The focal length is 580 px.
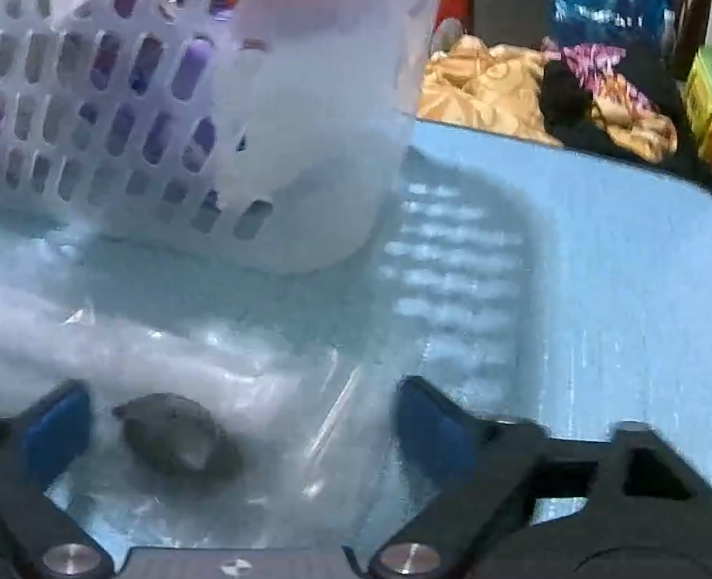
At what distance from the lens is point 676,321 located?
0.210 metres

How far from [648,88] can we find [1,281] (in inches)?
44.98

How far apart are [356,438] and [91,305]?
0.106 meters

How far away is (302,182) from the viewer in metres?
0.191

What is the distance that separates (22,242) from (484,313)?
190mm

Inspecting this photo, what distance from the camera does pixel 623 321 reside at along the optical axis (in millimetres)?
208

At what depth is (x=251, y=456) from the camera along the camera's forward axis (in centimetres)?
15.1

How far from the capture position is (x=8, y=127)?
201mm

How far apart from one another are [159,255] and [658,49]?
4.856 ft

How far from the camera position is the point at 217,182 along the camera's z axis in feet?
0.629

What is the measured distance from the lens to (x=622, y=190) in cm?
28.4

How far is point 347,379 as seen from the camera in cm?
17.7

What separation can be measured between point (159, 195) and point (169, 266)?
1.11 inches

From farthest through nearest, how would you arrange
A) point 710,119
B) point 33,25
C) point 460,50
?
point 460,50
point 710,119
point 33,25

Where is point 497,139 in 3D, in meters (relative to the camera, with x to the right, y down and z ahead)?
(0.082, -0.082, 0.314)

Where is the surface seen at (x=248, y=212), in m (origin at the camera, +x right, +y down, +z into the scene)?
(-0.037, -0.027, 0.200)

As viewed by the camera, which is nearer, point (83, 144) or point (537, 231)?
point (83, 144)

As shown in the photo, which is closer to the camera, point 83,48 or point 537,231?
point 83,48

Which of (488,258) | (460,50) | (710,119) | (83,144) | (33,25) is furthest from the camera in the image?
(460,50)

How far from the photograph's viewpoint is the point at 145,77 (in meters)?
0.167

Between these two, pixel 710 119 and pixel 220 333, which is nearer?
pixel 220 333

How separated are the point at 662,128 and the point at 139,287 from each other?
101.4cm

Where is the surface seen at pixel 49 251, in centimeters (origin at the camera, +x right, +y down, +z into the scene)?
(-12.6, -1.5, 21.4)
